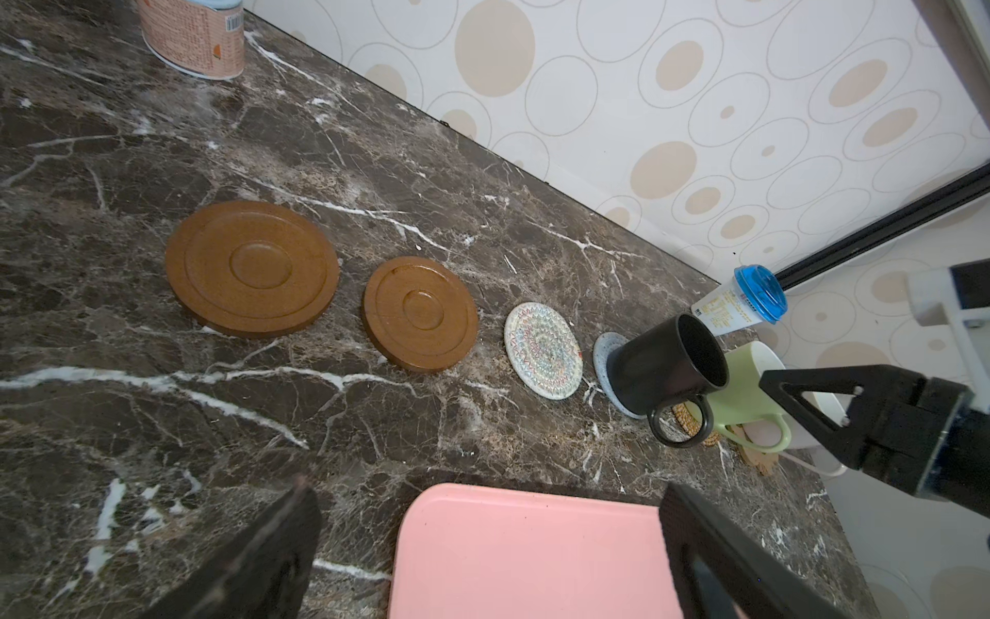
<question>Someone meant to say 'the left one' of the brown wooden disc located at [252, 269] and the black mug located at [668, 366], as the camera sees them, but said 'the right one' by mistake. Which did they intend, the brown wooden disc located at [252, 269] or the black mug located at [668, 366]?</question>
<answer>the brown wooden disc</answer>
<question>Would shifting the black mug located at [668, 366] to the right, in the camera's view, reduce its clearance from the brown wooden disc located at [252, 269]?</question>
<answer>no</answer>
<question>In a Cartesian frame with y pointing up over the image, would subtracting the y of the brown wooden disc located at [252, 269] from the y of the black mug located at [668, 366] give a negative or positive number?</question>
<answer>negative</answer>
